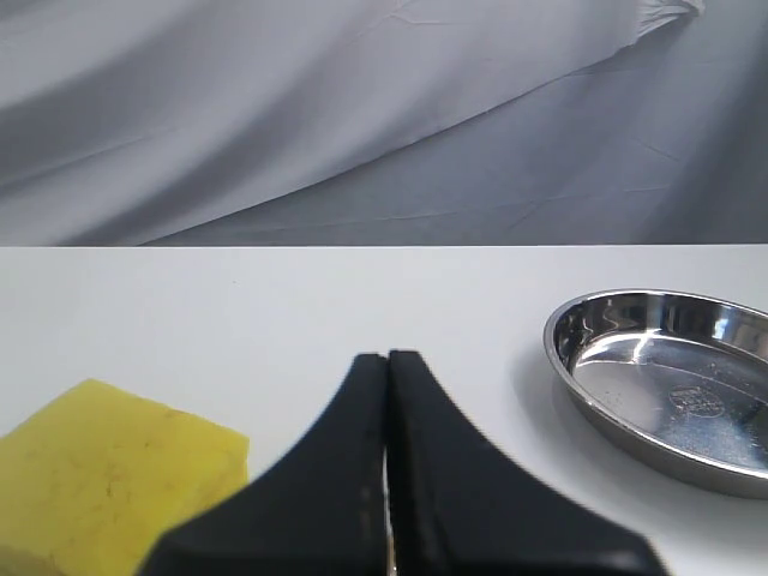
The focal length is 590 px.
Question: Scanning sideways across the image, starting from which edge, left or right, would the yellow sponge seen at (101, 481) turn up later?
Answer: Right

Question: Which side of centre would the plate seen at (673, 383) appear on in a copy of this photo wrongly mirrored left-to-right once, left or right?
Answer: Left

